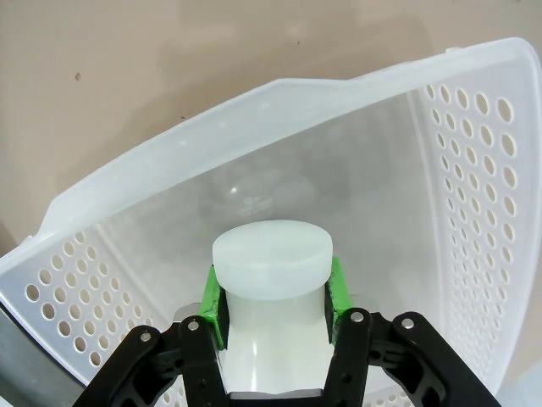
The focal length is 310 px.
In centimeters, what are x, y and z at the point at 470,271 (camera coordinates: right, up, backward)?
(11.6, -3.5, -15.1)

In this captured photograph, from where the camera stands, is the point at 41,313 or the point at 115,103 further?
the point at 115,103

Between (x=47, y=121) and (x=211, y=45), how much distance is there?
0.100 m

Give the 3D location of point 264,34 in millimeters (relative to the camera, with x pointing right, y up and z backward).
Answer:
(-3, 78, -120)

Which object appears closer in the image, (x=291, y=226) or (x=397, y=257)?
(x=291, y=226)

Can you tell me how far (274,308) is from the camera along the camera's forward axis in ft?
0.404

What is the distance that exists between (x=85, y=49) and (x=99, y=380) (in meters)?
0.144

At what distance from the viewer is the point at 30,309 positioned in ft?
0.342

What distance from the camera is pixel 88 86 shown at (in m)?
0.126

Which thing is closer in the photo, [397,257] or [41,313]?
[41,313]

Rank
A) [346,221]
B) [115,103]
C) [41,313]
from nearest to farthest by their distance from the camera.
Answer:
[41,313] → [115,103] → [346,221]

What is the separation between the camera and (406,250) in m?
0.176

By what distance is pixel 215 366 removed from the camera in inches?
3.22

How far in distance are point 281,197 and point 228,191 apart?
0.090ft

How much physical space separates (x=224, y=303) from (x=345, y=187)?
3.26 inches

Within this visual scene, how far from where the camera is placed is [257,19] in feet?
0.384

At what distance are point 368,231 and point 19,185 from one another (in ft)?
0.722

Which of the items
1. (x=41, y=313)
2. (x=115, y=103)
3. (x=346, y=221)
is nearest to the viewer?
(x=41, y=313)

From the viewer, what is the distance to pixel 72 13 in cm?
10.7

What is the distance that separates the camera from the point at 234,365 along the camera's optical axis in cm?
13.4

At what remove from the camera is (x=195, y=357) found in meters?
0.086

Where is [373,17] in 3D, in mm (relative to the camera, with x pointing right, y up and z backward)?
(47, 89, -116)

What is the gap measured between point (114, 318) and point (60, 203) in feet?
0.339
